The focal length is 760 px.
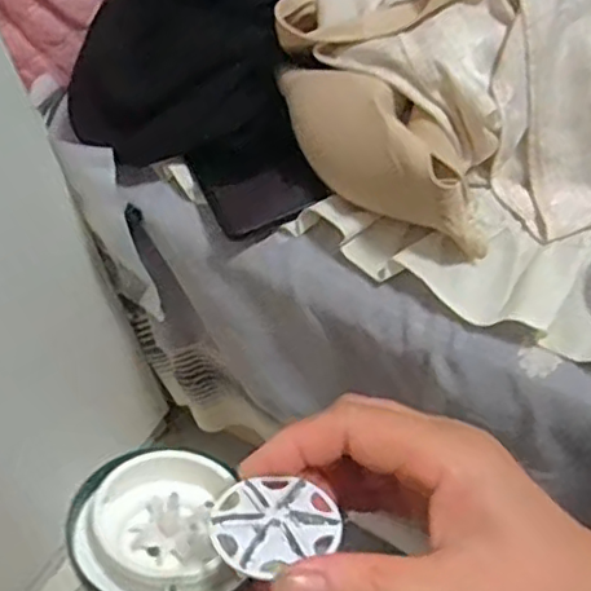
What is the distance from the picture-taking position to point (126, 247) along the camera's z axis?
59.1 centimetres

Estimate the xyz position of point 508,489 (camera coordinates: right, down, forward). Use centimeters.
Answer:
(7.2, 6.5, 26.1)

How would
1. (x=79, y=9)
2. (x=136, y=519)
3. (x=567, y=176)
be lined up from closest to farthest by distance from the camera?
(x=136, y=519) → (x=567, y=176) → (x=79, y=9)

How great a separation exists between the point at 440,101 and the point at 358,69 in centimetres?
5.4

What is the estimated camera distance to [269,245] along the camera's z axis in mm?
515

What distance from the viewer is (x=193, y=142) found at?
1.763 feet

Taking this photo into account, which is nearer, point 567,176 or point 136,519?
point 136,519

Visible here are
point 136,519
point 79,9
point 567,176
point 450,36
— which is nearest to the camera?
point 136,519

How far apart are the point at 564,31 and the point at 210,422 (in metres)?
0.476

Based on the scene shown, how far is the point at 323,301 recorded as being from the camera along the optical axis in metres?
0.503

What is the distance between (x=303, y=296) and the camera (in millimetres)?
511

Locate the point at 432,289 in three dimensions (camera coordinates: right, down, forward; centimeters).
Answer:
(8.4, -0.4, 46.5)

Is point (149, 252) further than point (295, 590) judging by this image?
Yes

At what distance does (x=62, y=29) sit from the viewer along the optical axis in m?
0.567

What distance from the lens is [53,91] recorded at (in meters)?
0.604

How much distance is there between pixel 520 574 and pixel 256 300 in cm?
32.0

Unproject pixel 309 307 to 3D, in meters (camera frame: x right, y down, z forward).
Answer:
(0.009, 0.007, 0.512)

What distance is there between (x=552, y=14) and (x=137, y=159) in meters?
0.297

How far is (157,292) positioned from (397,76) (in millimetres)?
272

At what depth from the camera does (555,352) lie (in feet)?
1.486

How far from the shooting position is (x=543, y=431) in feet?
1.537

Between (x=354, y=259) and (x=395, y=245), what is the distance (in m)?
0.027

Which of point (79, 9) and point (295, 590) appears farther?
point (79, 9)
